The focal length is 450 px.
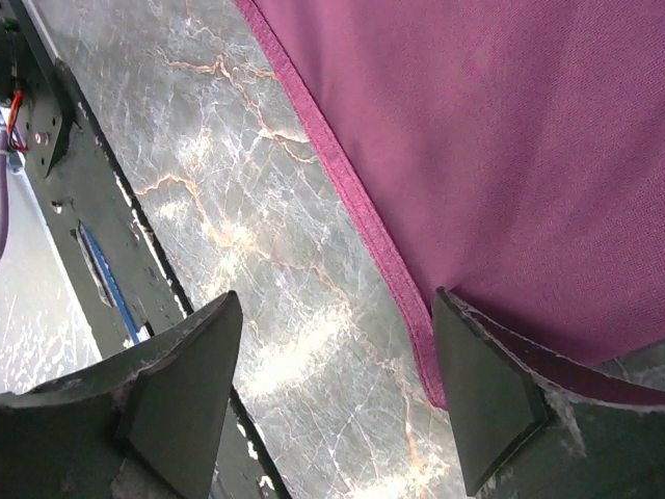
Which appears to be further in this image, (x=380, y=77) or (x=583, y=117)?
(x=380, y=77)

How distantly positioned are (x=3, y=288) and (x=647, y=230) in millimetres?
568

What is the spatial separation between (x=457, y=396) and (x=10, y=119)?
42.1cm

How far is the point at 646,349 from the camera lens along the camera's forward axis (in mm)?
116

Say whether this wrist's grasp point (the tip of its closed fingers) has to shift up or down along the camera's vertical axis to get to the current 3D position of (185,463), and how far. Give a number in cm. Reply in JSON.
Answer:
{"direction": "down", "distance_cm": 2.8}

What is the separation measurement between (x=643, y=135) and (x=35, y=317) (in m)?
0.481

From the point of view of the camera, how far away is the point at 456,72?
0.464 feet

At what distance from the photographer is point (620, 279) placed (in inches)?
4.63

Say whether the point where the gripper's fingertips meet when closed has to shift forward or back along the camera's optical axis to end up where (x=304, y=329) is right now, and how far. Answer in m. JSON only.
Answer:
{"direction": "forward", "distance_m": 0.049}

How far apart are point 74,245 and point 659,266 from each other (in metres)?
0.363

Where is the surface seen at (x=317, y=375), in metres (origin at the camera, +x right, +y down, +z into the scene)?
(-0.007, 0.055, 0.197)

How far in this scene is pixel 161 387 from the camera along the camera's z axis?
8.3 cm

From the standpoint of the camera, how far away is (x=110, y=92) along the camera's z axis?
293 mm

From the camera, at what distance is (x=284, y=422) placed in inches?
8.44

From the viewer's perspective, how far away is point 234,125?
0.708 feet

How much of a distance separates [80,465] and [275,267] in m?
0.150

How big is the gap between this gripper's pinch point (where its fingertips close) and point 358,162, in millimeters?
54

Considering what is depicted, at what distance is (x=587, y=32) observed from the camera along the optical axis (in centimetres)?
11.7

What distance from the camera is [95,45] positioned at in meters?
0.301

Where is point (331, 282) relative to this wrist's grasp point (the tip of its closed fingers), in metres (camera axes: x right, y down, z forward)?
(-0.002, -0.004, 0.036)

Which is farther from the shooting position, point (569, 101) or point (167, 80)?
point (167, 80)

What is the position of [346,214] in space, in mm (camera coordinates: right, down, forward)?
(6, -14, 177)

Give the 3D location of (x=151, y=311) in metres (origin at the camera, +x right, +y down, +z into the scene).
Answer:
(-0.115, 0.039, 0.286)

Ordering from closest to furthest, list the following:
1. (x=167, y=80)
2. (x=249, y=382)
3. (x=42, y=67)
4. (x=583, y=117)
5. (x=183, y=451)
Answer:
(x=183, y=451) < (x=583, y=117) < (x=249, y=382) < (x=167, y=80) < (x=42, y=67)

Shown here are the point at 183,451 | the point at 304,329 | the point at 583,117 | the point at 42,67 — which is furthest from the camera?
the point at 42,67

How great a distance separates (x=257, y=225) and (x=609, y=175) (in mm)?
145

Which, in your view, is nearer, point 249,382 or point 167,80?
point 249,382
